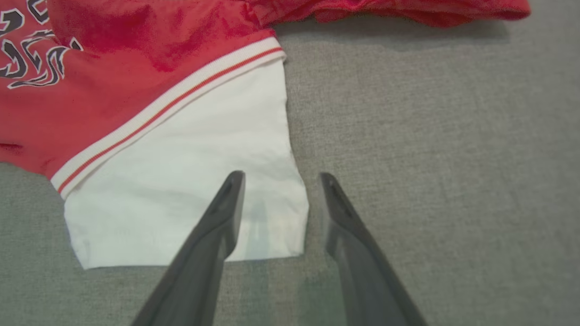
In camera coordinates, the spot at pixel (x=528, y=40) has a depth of 0.148 m.
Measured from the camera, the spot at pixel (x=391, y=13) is 0.158 m away.
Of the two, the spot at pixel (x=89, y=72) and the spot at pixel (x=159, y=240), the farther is the spot at pixel (x=89, y=72).
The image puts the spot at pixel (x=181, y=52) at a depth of 0.173 m.
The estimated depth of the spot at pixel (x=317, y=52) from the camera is 0.164 m.
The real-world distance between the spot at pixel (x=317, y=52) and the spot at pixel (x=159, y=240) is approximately 0.142 m.
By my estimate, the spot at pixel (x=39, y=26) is 0.216 m from the camera.
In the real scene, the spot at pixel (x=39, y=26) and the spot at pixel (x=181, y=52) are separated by 0.161 m, point to point.
